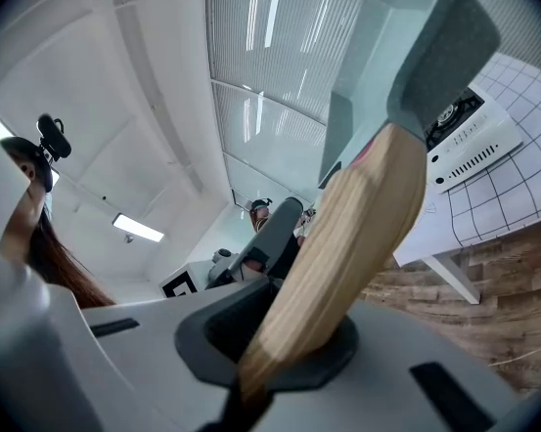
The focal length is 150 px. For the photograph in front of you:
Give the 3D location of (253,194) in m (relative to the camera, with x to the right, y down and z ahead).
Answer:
(-0.309, -0.388, 2.697)

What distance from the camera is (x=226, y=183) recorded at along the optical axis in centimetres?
283.6

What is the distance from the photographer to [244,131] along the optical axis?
1.473 metres

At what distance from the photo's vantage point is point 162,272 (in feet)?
10.151

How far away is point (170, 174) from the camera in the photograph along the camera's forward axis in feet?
8.370

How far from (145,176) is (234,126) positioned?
1835mm

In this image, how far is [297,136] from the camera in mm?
1193

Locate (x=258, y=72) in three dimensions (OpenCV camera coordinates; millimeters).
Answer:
(-100, -1080, 840)

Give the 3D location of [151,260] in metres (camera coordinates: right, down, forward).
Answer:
(-2.984, 1.134, 3.084)

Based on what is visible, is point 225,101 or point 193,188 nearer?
point 225,101

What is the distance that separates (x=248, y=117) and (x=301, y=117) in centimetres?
56.6

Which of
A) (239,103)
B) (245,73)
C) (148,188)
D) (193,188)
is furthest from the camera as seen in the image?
(193,188)

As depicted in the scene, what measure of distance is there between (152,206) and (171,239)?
1320 mm

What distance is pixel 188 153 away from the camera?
2.634 m

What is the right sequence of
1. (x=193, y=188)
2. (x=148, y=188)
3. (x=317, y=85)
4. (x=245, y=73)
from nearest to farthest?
(x=317, y=85), (x=245, y=73), (x=148, y=188), (x=193, y=188)

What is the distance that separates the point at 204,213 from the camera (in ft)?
12.156

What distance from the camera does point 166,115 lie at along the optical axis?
175.4cm

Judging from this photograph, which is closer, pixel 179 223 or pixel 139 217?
pixel 139 217

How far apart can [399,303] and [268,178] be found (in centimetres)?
198.7

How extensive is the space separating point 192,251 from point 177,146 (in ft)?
7.954

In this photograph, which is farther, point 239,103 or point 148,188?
point 148,188

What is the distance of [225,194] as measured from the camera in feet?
11.099

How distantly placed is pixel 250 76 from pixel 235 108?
41.7 centimetres
